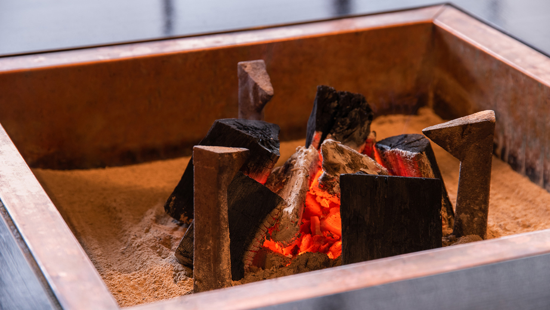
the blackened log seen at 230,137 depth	0.653 metres
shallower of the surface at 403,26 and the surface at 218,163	The surface at 218,163
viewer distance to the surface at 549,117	0.710 metres
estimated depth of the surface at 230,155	0.532 metres
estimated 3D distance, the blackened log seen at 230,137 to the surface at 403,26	0.303 metres
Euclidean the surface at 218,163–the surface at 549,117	0.356 metres
